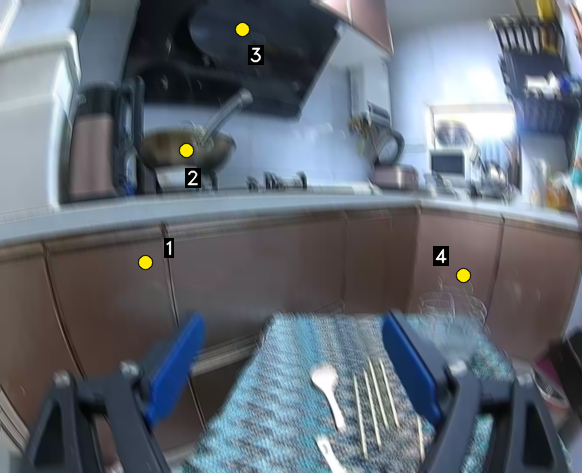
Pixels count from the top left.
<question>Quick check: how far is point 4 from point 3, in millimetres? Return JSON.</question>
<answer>{"result_mm": 1398}</answer>
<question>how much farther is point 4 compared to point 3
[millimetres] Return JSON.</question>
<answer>{"result_mm": 336}</answer>
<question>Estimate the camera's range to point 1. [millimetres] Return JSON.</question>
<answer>{"result_mm": 461}</answer>
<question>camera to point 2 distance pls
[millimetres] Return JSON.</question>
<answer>{"result_mm": 645}</answer>
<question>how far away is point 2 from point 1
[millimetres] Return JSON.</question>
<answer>{"result_mm": 337}</answer>
